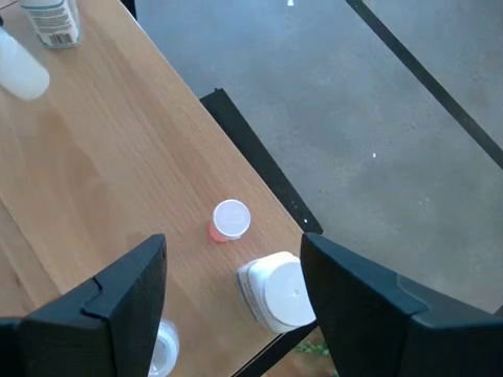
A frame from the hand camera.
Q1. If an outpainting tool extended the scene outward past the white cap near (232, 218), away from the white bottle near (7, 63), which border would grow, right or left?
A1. Right.

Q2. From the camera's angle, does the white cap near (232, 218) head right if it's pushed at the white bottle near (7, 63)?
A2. No.

